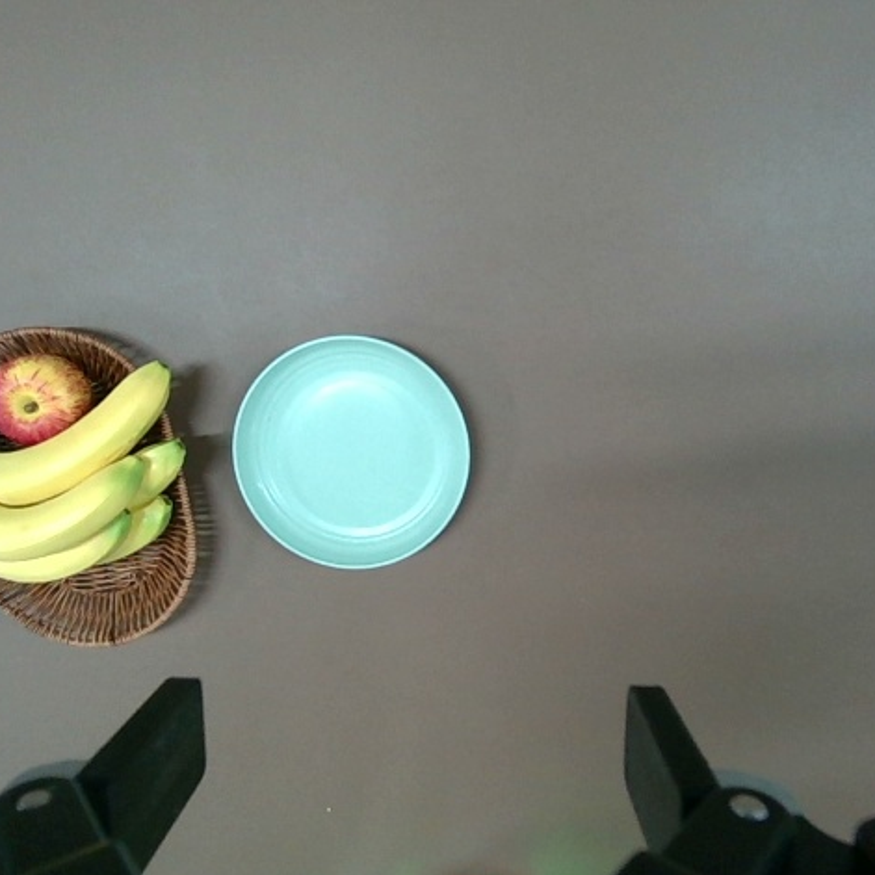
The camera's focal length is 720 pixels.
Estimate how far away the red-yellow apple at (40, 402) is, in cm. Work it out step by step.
Actual span ≈ 6.4 cm
Opposite edges: (18, 357), (56, 433)
Span in the image = √((56 - 18)² + (433 - 357)²) = 85 px
Depth = focal length · actual span / span in the image = 720 · 6.4 / 85 = 54.2 cm
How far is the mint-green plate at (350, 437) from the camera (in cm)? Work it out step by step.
Actual span ≈ 19.8 cm
Opposite edges: (233, 452), (469, 452)
Span in the image = 469 - 233 = 236 px
Depth = focal length · actual span / span in the image = 720 · 19.8 / 236 = 60.4 cm
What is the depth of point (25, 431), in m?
0.552
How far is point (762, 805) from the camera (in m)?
0.103
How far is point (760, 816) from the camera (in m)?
0.101
